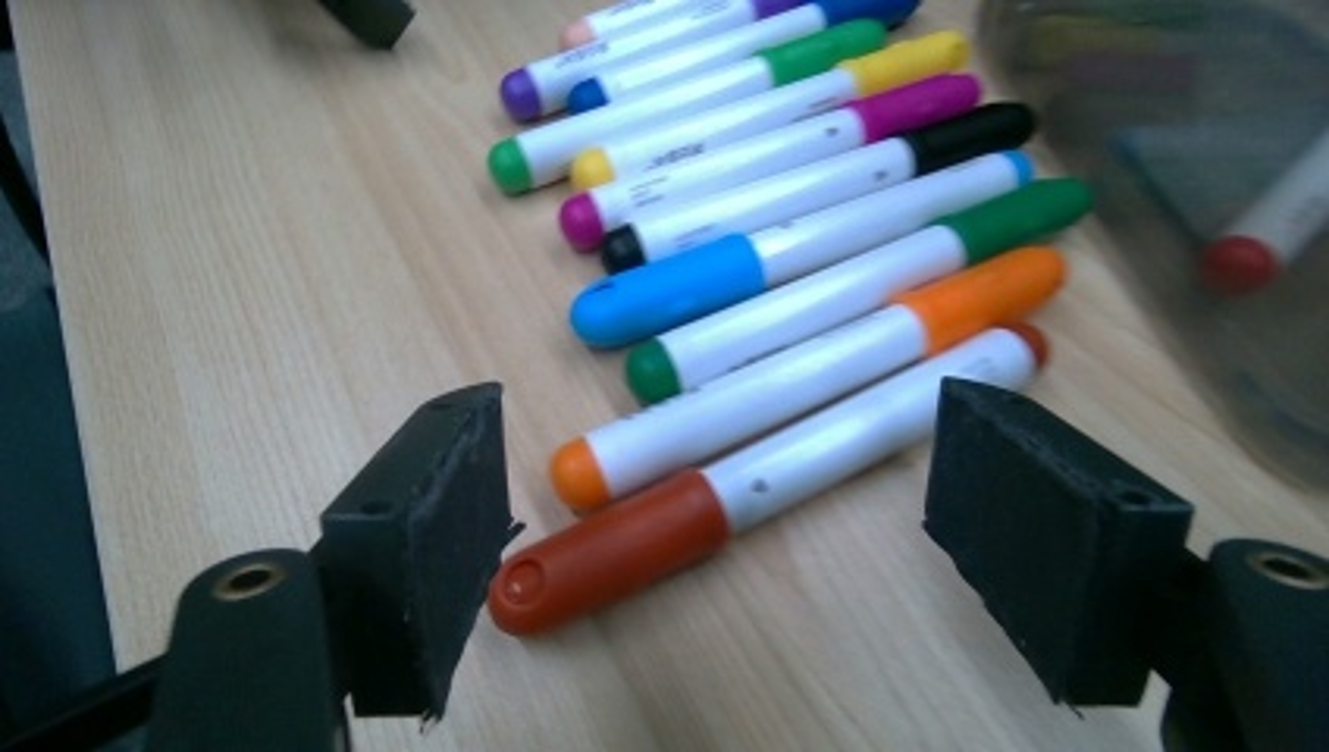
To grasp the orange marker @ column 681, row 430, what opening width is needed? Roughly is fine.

14 millimetres

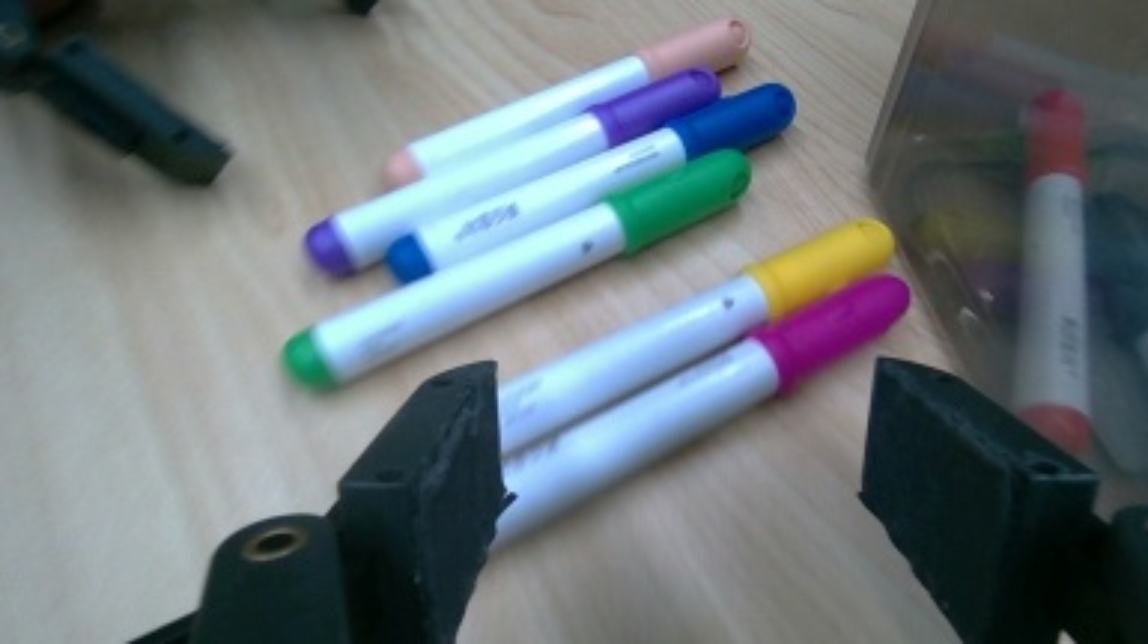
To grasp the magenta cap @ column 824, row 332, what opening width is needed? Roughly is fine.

14 millimetres

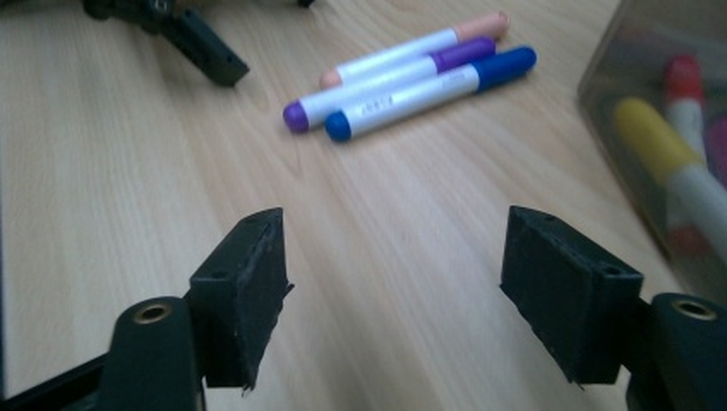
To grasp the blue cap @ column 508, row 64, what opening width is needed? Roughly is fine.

16 millimetres

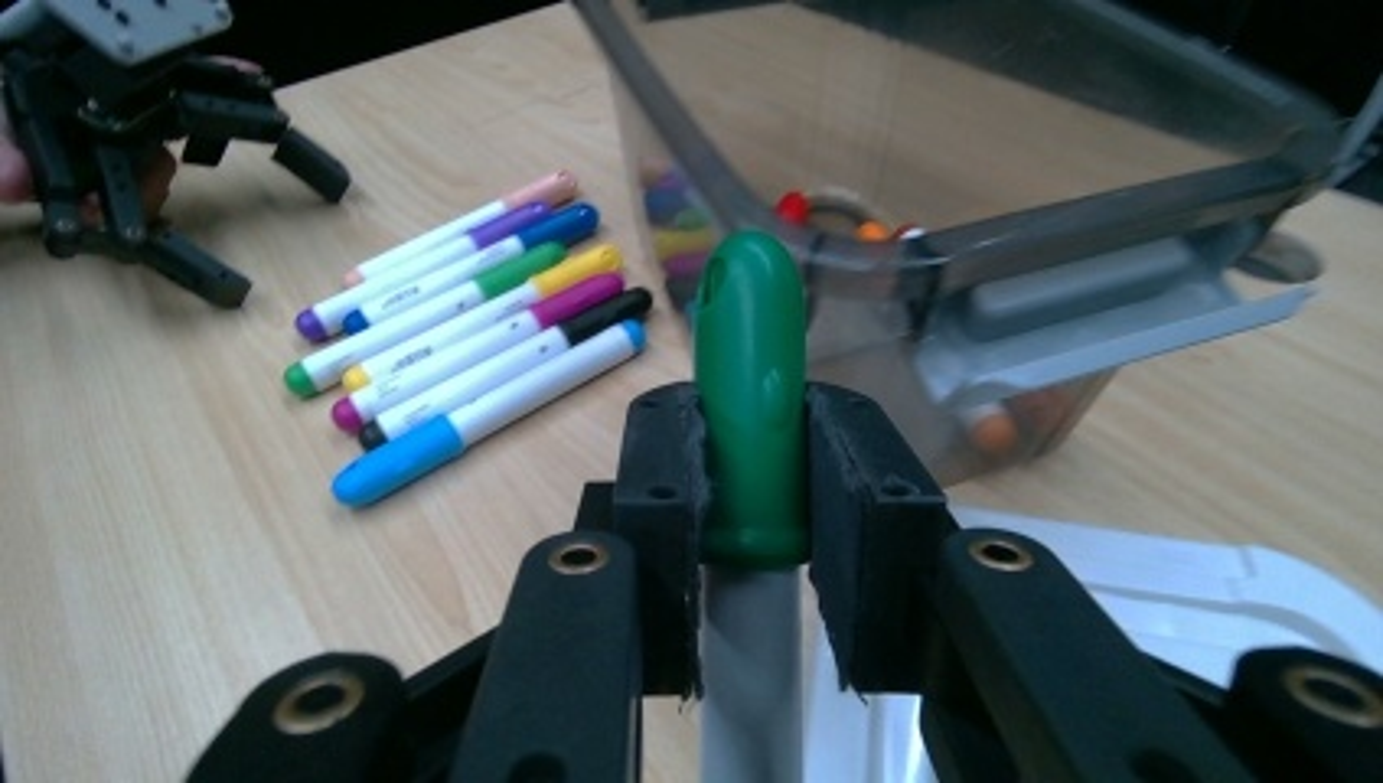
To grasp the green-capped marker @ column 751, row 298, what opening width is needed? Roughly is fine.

14 millimetres

